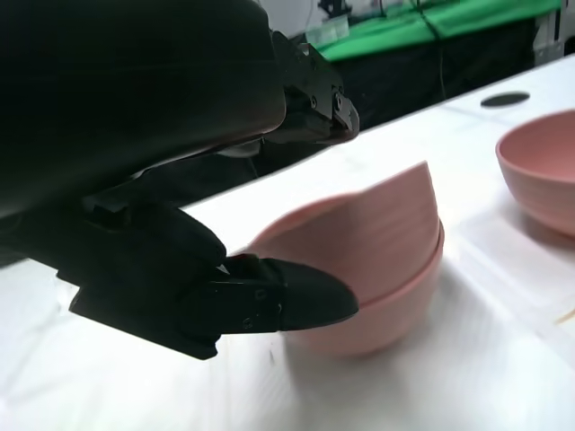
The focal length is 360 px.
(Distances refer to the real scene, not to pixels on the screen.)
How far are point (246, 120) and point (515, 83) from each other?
61.6cm

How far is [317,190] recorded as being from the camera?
43.1cm

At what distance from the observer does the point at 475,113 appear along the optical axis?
0.489 m

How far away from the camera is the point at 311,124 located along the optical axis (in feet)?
0.393

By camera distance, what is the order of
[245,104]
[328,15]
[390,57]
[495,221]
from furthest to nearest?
[328,15]
[390,57]
[495,221]
[245,104]

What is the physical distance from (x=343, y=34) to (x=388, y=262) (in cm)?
90.4

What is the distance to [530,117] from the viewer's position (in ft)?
1.387

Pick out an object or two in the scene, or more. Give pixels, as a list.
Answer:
- bowl [544, 171]

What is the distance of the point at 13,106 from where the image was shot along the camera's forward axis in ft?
0.170

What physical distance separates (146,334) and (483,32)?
3.213 feet

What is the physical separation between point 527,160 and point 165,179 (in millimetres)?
747

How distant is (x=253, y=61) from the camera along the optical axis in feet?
0.252

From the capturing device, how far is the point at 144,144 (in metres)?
0.064

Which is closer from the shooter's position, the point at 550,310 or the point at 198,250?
the point at 198,250

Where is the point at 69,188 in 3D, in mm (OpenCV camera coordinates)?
(-38, -5, 61)

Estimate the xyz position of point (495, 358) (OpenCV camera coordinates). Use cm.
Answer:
(10.3, 7.3, 18.0)

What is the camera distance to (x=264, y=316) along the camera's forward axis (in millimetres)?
106

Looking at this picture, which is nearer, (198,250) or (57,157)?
(57,157)
